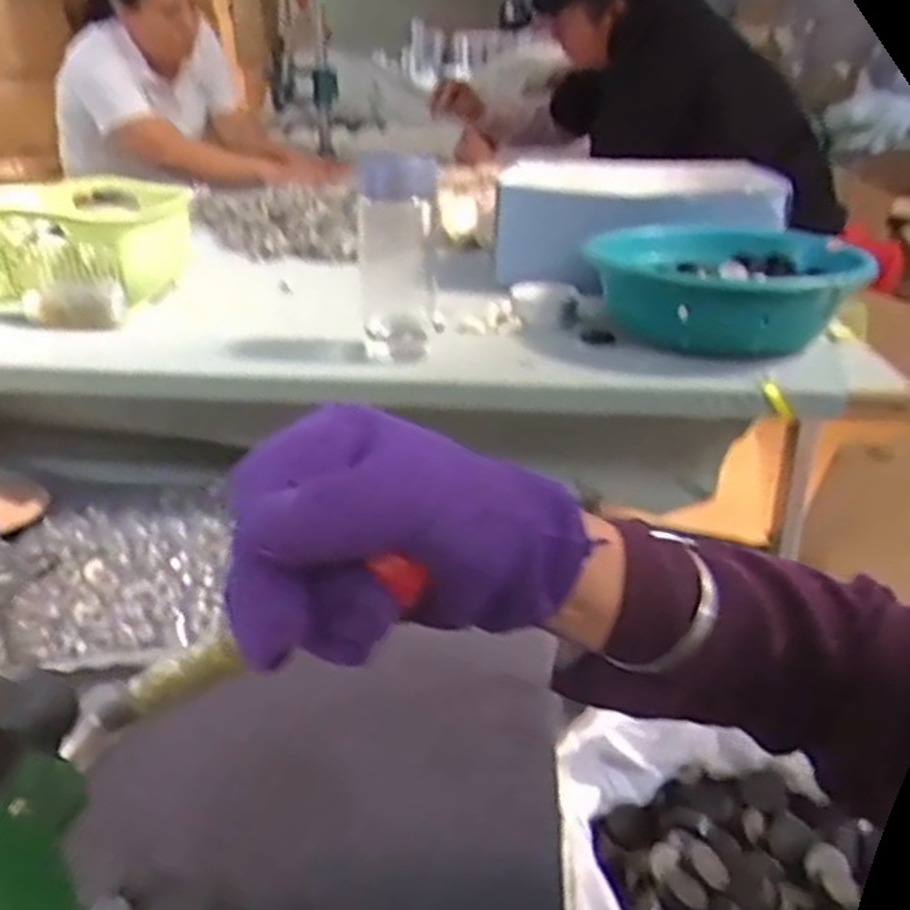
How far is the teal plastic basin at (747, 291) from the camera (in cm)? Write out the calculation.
Edge pixels: (583, 256), (877, 270)
Actual size ≈ 28.0 cm
Apparent size = √((877 - 583)² + (270 - 256)²) = 294 px
Focal length ≈ 880 px
Distance = focal length × actual size / apparent size = 880 × 28.0 / 294 = 83.8 cm
